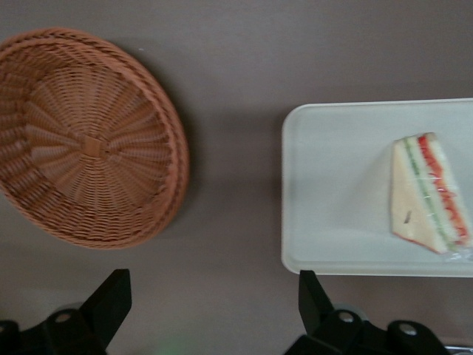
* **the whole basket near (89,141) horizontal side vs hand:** left
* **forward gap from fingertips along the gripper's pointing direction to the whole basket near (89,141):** 0.258 meters
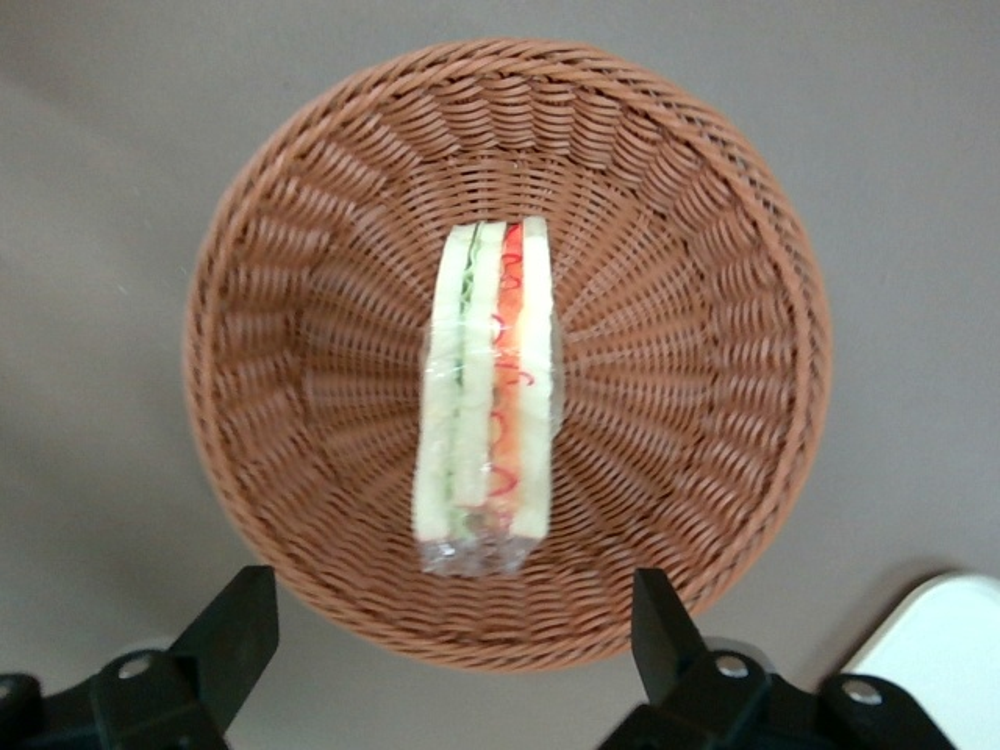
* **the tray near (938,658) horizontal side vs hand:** right
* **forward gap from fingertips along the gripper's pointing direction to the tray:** 0.170 meters
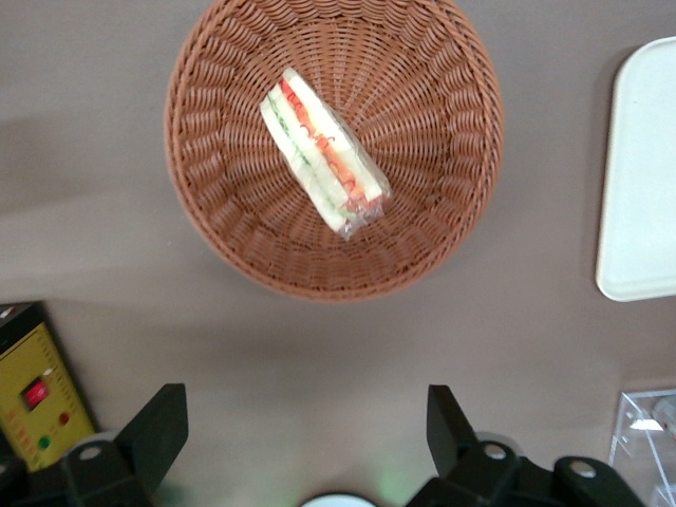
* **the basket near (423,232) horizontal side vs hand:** right
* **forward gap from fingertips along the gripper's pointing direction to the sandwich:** 0.171 meters
